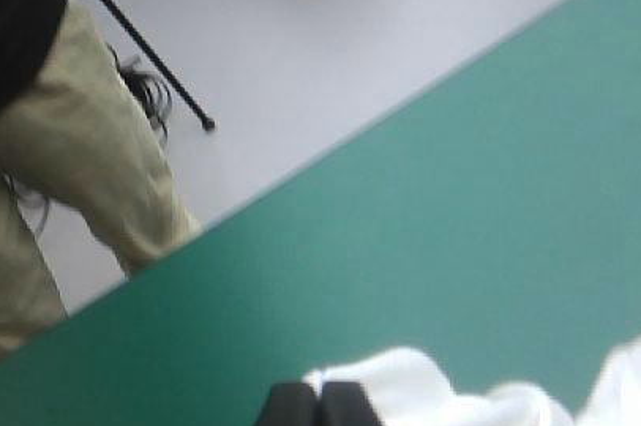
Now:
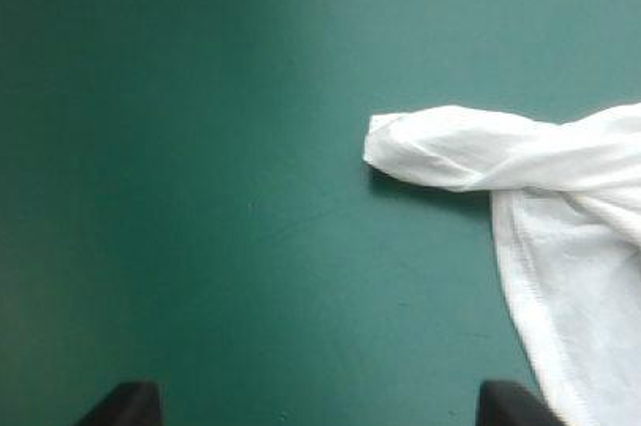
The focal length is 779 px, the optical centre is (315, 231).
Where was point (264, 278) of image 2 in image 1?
out of view
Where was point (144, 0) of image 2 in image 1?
[143, 393]
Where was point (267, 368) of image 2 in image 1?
out of view
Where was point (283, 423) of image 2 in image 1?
out of view
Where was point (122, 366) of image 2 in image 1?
out of view
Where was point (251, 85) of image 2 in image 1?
out of view
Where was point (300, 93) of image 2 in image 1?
out of view
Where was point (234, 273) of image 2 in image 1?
out of view
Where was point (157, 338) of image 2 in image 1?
out of view
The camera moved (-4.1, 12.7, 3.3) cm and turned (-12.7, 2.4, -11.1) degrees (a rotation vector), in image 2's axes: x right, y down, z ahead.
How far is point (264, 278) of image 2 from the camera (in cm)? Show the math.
Match in image 1: out of view, so can't triangulate
Estimated depth ~ 45.3 cm
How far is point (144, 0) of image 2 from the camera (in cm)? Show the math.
Match in image 1: (143, 393)
Lens distortion: small
Without the rotation = (143, 393) rotated by (12.7, -2.4, 11.1) degrees = (100, 181)
Disparity in y = 181 - 0 = 181 px
Pixels from centre = 181 - 231 = -50 px
Depth = (focal length * move down - pixels from centre * move ahead) / disparity = (779 * 12.7 - (-50) * 3.3) / 181 = (9893.3 - (-165)) / 181 = 10058.3 / 181 = 55.6 cm
